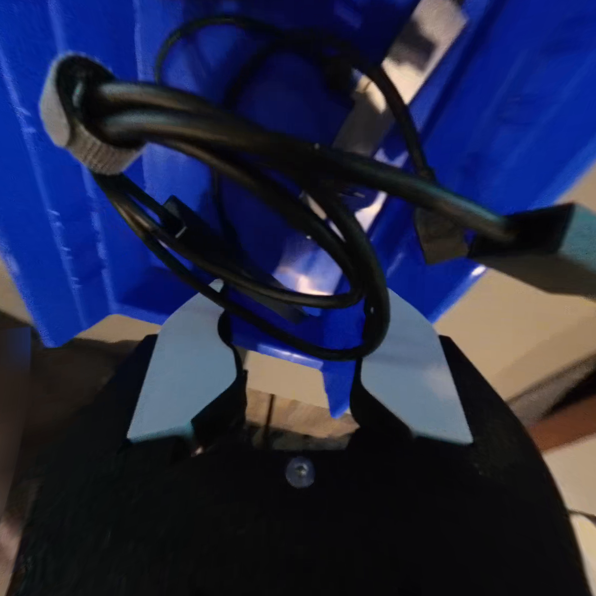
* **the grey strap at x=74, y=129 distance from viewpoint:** 2.2in.
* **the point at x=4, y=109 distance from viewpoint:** 4.0in.
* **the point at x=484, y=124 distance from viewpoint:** 4.6in.
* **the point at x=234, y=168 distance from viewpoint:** 2.1in.
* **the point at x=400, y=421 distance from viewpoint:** 2.5in.
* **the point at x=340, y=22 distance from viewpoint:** 5.2in.
